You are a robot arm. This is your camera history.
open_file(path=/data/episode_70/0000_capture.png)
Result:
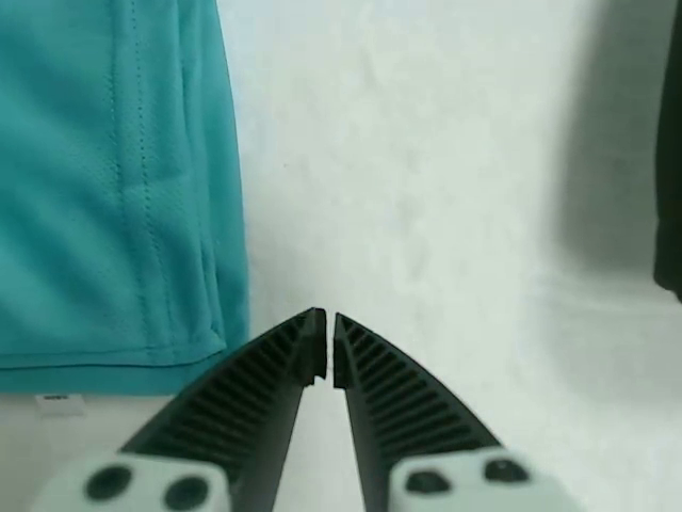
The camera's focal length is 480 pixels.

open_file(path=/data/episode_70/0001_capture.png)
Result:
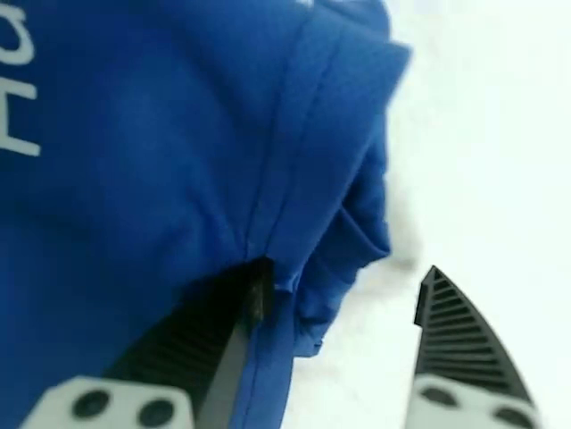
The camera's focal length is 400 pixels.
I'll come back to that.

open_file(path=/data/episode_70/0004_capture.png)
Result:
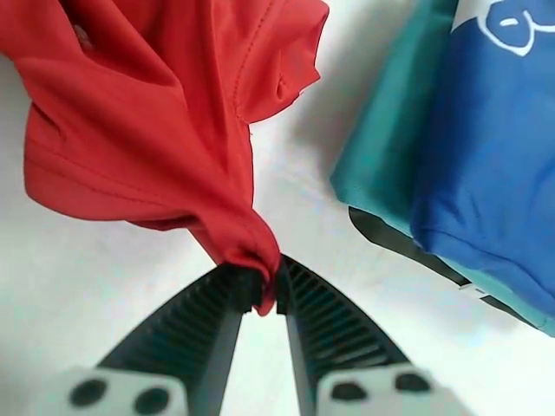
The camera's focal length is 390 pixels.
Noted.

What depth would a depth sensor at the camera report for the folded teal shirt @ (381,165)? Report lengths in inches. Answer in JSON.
{"value_in": 6.7}
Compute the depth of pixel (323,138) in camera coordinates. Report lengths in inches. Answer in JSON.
{"value_in": 8.8}
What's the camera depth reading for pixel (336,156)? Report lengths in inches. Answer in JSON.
{"value_in": 8.9}
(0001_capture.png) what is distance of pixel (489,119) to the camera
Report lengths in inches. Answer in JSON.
{"value_in": 4.1}
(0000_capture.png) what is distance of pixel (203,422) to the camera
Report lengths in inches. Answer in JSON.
{"value_in": 3.5}
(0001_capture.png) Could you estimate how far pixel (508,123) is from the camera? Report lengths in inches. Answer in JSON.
{"value_in": 4.1}
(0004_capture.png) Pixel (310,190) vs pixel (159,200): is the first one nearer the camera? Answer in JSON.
{"value": false}
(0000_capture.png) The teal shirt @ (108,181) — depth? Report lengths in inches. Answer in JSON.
{"value_in": 5.3}
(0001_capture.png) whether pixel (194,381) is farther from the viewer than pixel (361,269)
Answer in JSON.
{"value": false}
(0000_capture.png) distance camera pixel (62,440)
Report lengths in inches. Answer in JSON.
{"value_in": 6.1}
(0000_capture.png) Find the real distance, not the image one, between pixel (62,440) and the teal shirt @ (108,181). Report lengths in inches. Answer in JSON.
{"value_in": 3.4}
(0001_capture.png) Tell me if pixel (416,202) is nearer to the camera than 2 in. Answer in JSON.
{"value": false}
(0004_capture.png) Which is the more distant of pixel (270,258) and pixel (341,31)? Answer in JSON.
{"value": "pixel (341,31)"}
